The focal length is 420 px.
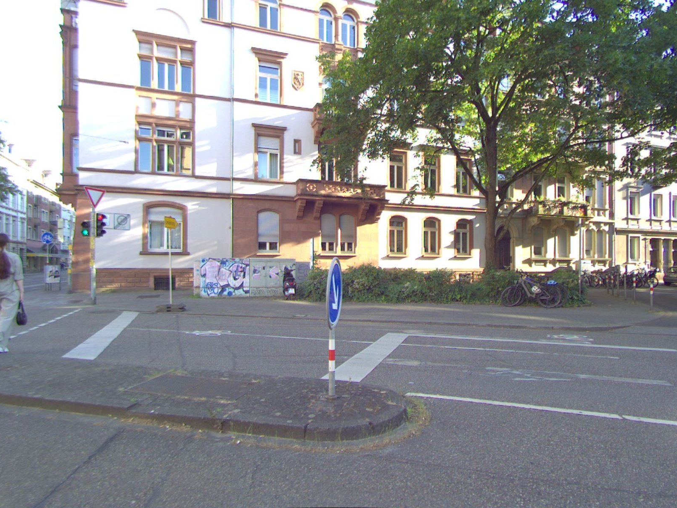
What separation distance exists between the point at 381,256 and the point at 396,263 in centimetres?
114

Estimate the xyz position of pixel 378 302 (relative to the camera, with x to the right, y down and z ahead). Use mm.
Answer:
(1431, 1656, 14765)

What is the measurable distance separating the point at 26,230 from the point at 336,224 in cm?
6077

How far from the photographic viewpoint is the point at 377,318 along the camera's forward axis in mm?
11708

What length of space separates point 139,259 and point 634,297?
72.4ft

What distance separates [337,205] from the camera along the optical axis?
2396 cm

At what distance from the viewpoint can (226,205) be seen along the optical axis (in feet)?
72.1

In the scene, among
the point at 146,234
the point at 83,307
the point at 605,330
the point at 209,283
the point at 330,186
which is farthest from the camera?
the point at 330,186

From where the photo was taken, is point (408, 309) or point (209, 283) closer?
point (408, 309)

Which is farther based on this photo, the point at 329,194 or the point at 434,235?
the point at 434,235

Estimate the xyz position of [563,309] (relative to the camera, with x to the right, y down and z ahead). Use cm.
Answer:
(691, 164, 1276)

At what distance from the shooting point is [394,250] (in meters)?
25.7

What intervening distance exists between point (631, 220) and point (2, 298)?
38.7 metres

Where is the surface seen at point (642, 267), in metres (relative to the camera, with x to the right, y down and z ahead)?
(23.45, 0.97, 32.07)

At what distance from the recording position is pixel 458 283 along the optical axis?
1514cm

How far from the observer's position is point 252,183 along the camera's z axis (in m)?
22.3

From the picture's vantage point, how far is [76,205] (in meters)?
19.6

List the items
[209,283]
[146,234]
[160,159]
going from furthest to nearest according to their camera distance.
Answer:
[160,159]
[146,234]
[209,283]

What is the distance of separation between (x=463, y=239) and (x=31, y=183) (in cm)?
6785

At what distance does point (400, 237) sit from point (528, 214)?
9.45 metres

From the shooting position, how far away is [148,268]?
67.5 feet

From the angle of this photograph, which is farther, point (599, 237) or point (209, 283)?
point (599, 237)

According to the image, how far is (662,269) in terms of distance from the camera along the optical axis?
29729 mm
